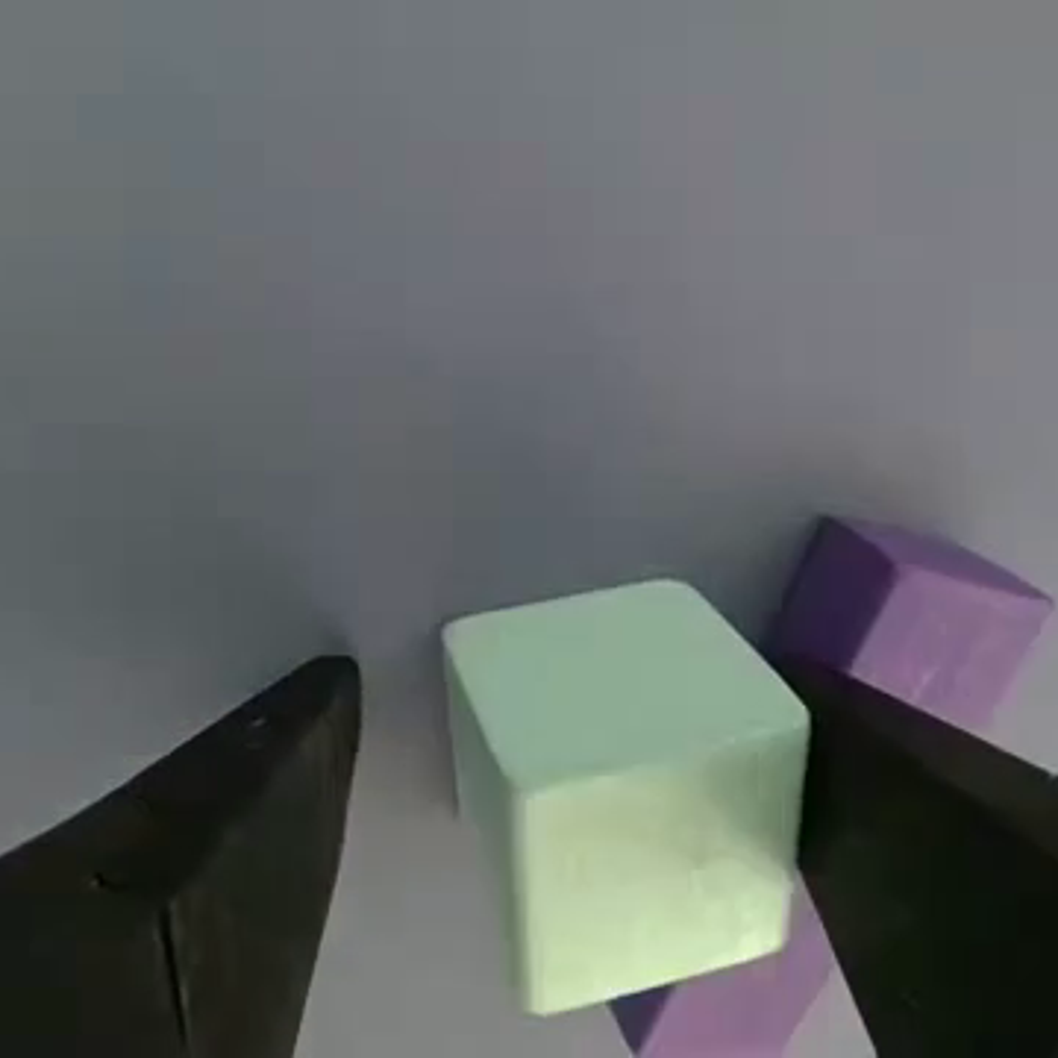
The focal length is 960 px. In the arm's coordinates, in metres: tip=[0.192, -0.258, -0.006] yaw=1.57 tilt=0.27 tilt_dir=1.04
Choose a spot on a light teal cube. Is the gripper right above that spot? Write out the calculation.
Light teal cube: at (630, 780)
Where the gripper would land: (548, 704)
Offset right in the picture ≈ 0.000 m
Offset up in the picture ≈ 0.009 m (as if seen from straight overhead; perspective puts the point's pixel below the landing spot)
Picture right, in the arm's axes = (cos(yaw), sin(yaw)) = (cos(1.57), sin(1.57)) = (0.001, 1.000)
Picture up, in the arm's axes = (-sin(yaw), cos(yaw)) = (-1.000, 0.001)
Move = offset right × picture right + offset up × picture up = 0.000 × (0.001, 1.000) + 0.009 × (-1.000, 0.001) = (-0.009, 0.000) m
New position = tip + move = (0.192, -0.258) + (-0.009, 0.000) = (0.183, -0.258) m
Distance to move = √((-0.009)² + 0.000²) = 0.009 m
Lined up (within 0.02 m)? 0.009 < 0.02, so yes
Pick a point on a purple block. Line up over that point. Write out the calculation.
Purple block: at (912, 615)
Where the gripper would land: (548, 704)
Offset right in the picture ≈ 0.043 m
Offset up in the picture ≈ 0.009 m
Picture right, in the arm's axes = (cos(yaw), sin(yaw)) = (cos(1.57), sin(1.57)) = (0.001, 1.000)
Picture up, in the arm's axes = (-sin(yaw), cos(yaw)) = (-1.000, 0.001)
Move = offset right × picture right + offset up × picture up = 0.043 × (0.001, 1.000) + 0.009 × (-1.000, 0.001) = (-0.009, 0.043) m
New position = tip + move = (0.192, -0.258) + (-0.009, 0.043) = (0.183, -0.215) m
Distance to move = √((-0.009)² + 0.043²) = 0.044 m
Lined up already (within 0.02 m)? 0.044 ≥ 0.02, so no
